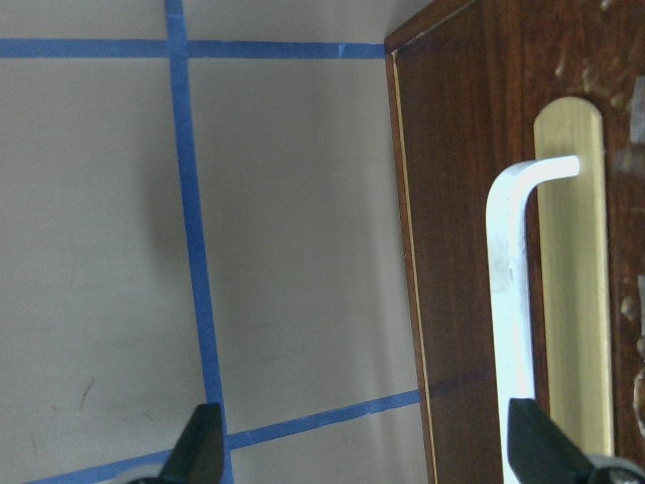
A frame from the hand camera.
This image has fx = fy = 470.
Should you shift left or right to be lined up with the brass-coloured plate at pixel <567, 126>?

right

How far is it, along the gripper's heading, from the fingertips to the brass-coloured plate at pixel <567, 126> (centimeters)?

2.0

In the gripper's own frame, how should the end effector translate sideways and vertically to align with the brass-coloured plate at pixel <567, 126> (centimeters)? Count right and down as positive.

7.5, -9.8

